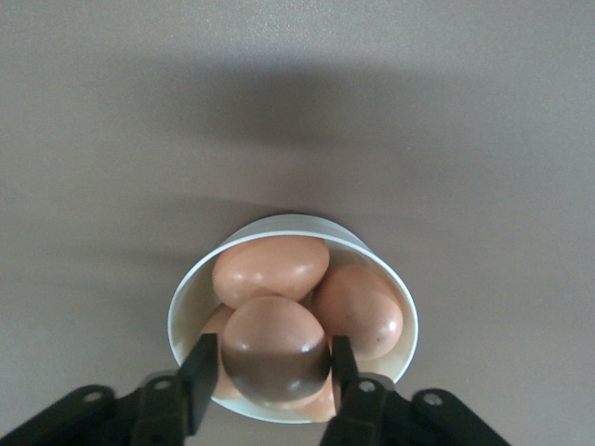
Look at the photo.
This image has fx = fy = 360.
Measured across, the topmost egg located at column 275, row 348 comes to 4.3 cm.
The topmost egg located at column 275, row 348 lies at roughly 13.5 cm from the camera.
